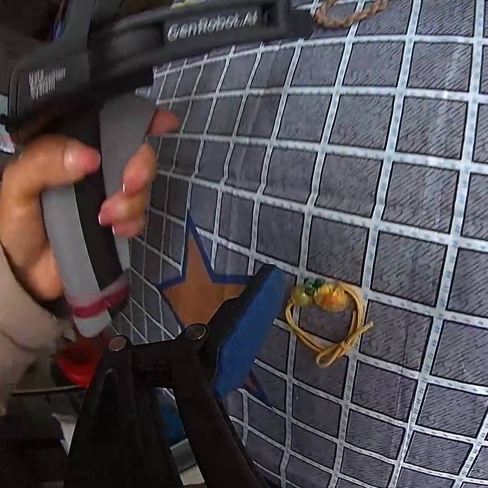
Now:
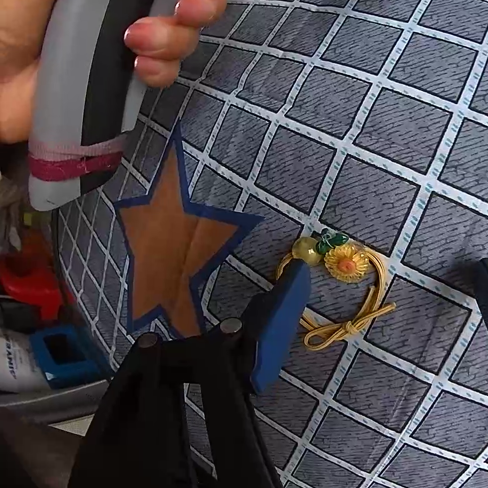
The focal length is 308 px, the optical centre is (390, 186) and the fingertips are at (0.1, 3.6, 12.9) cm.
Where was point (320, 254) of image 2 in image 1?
[310, 296]
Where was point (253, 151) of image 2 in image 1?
[248, 226]
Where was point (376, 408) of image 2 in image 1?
[383, 405]
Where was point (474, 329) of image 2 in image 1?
[439, 331]
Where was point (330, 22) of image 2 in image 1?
[276, 102]
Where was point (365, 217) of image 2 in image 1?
[336, 261]
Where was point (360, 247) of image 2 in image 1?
[336, 284]
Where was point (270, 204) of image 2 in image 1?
[271, 264]
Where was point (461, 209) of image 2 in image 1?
[404, 239]
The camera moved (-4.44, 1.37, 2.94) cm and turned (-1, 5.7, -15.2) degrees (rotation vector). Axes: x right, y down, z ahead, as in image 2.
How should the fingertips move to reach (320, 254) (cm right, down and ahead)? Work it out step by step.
Match in image 1: (310, 296)
Lens distortion: too large to triangulate
Depth: about 12.9 cm
Right of the camera: about -3.1 cm
Down from the camera: about 3.0 cm
Offset = (right, down, depth) - fingertips = (-3.1, 3.0, 12.9) - (0.1, 3.6, 12.9) = (-3.2, -0.6, 0.0) cm
Would the fingertips close on that exact spot? maybe
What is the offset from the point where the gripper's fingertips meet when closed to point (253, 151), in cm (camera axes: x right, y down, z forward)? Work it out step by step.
Match in image 1: (248, 226)
Lens distortion: too large to triangulate
Depth: about 14.9 cm
Right of the camera: about -7.1 cm
Down from the camera: about -1.8 cm
Offset = (right, down, depth) - fingertips = (-7.1, -1.8, 14.9) - (0.1, 3.6, 12.9) = (-7.2, -5.4, 2.0) cm
Would the fingertips close on that exact spot? no
